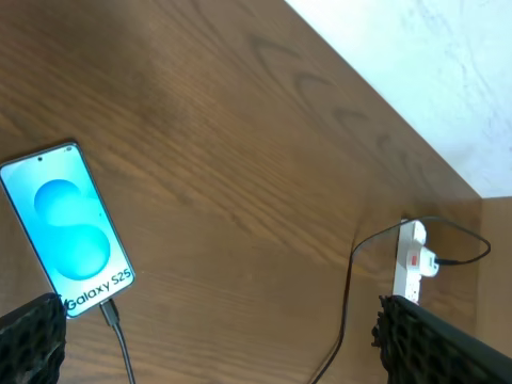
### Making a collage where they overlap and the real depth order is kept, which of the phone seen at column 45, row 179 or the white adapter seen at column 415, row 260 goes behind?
The white adapter.

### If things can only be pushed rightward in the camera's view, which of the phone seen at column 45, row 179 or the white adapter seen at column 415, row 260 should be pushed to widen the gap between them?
The white adapter.

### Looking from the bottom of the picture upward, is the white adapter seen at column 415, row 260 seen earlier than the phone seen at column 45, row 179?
Yes.

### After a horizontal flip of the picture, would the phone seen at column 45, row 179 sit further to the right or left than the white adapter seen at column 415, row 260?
Right.

